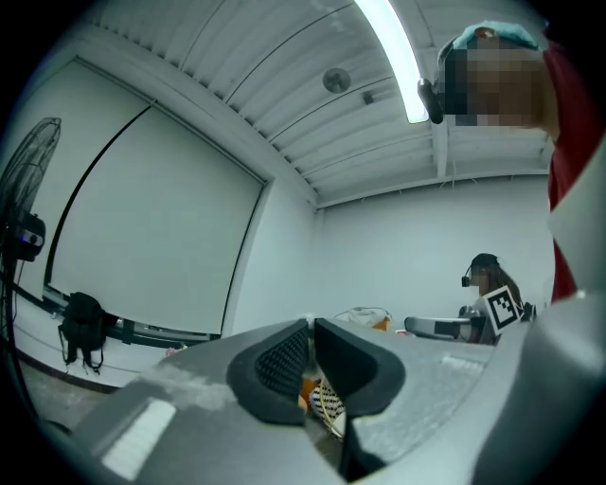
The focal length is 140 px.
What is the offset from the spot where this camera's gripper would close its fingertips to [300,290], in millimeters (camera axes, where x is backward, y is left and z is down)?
(-1880, 82, 612)

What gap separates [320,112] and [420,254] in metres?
1.961

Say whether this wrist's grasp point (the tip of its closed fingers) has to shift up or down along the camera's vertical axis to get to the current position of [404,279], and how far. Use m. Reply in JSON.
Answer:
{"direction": "down", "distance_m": 0.361}

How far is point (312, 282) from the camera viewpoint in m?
2.094

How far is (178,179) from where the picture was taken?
3.406 feet

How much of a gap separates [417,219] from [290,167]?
1.902 meters

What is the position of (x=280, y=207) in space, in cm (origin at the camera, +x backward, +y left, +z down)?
(-186.7, 33.6, -48.7)

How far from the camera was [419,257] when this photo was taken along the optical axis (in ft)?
4.641

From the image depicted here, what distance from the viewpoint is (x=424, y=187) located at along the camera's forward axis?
1626mm

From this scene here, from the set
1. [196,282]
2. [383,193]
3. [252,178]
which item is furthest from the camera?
[383,193]

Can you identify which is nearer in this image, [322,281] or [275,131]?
[275,131]

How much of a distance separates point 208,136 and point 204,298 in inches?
70.19

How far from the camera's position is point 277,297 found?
1646mm

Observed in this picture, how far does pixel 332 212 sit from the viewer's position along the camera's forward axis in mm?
2426

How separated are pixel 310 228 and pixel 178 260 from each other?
6.076ft

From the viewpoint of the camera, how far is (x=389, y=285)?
150.9 centimetres

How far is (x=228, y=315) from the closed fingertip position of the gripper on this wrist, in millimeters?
1542

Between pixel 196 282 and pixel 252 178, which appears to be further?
pixel 252 178

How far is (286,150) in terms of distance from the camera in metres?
1.734

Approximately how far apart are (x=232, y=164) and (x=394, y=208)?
2.241m

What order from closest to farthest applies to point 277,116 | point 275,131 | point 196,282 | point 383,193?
point 196,282
point 277,116
point 275,131
point 383,193

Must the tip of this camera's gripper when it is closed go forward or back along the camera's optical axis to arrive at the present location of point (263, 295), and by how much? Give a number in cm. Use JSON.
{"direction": "forward", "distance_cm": 138.4}

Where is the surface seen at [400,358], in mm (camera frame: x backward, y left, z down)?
(-53, -48, 59)

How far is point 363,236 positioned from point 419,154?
134.6 centimetres

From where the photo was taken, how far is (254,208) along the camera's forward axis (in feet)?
5.746

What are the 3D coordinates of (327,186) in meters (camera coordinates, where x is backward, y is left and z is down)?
(-2.254, -0.353, -0.962)

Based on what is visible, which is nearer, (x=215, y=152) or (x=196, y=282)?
(x=196, y=282)
